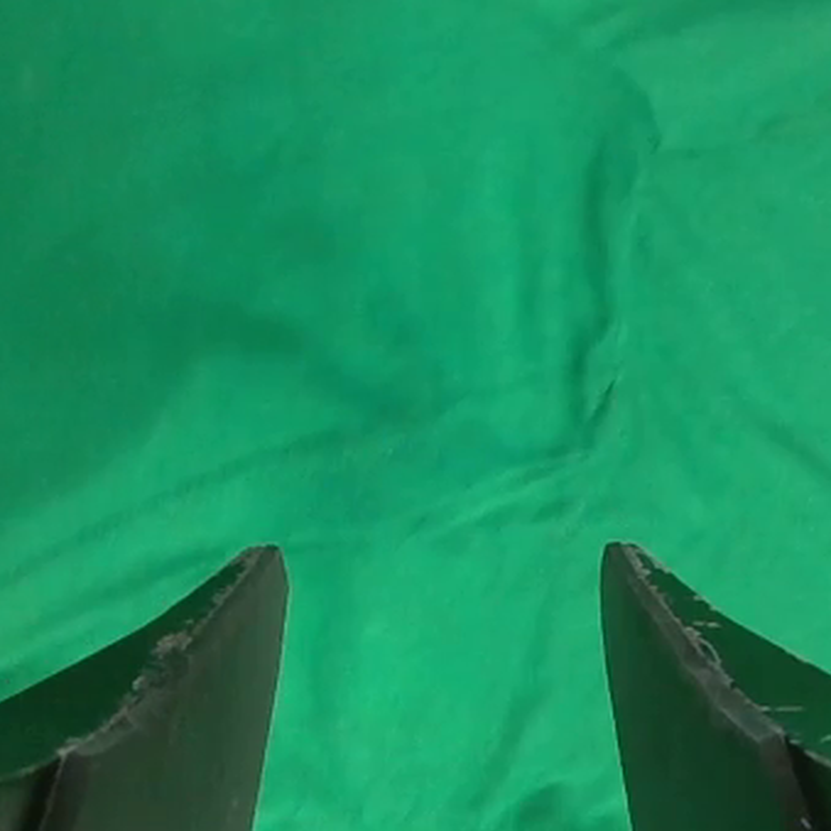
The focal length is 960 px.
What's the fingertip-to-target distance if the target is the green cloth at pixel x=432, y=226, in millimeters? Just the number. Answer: 86
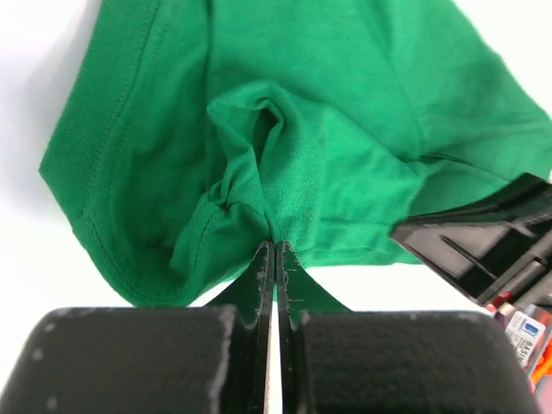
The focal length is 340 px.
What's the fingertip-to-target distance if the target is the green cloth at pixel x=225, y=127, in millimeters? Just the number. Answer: 60
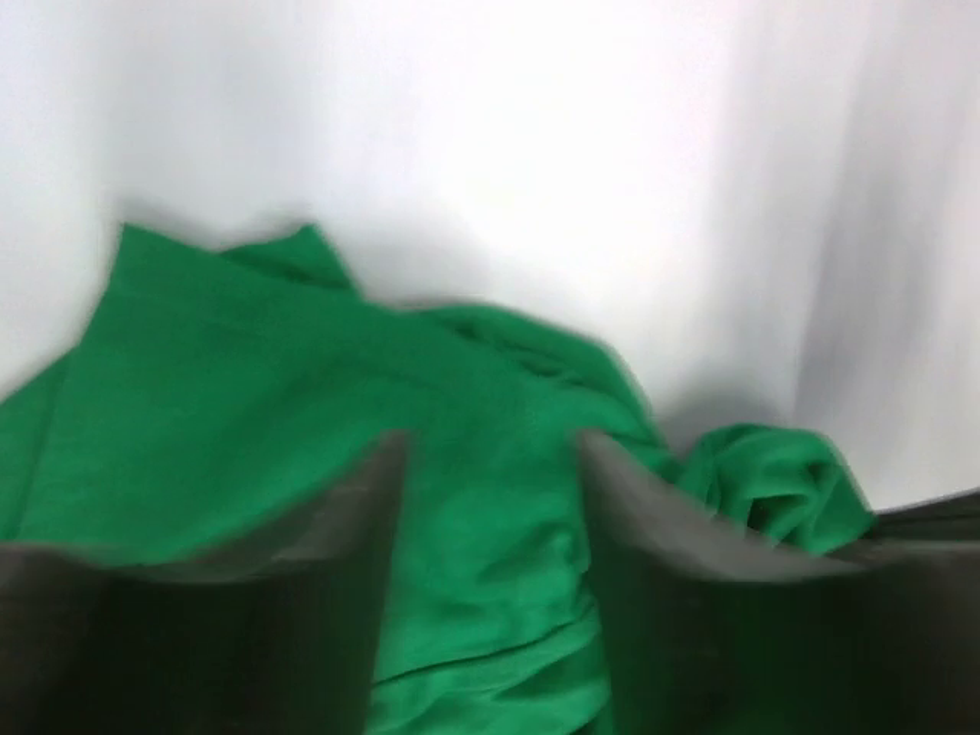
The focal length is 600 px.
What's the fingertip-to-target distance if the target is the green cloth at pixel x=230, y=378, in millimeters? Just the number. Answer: 90
